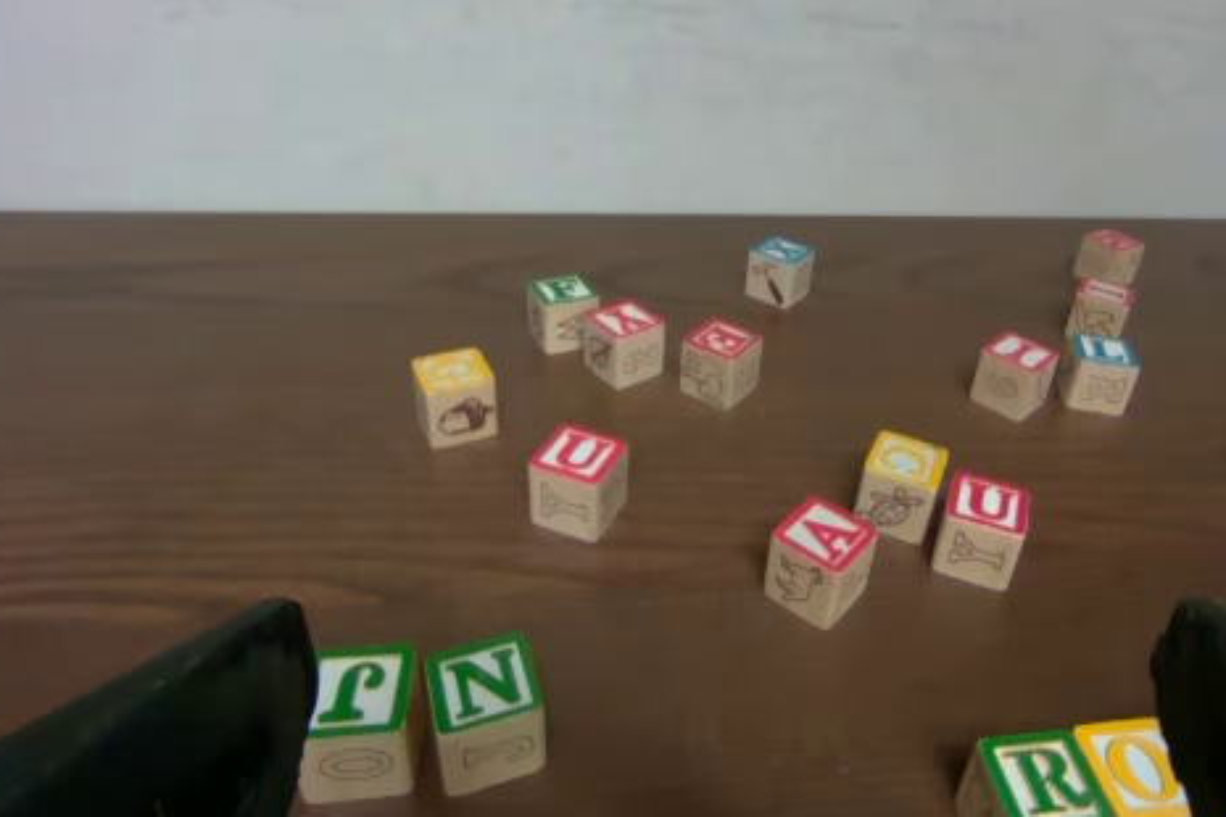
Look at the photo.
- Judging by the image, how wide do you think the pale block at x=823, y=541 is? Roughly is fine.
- 4 cm.
